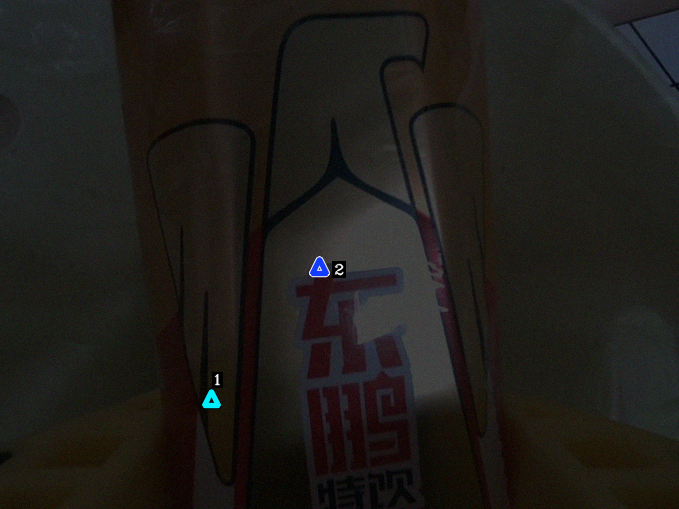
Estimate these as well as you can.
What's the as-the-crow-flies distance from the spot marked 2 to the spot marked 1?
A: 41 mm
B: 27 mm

B

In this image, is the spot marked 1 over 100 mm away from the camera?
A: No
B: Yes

A

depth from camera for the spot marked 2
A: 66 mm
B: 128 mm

A

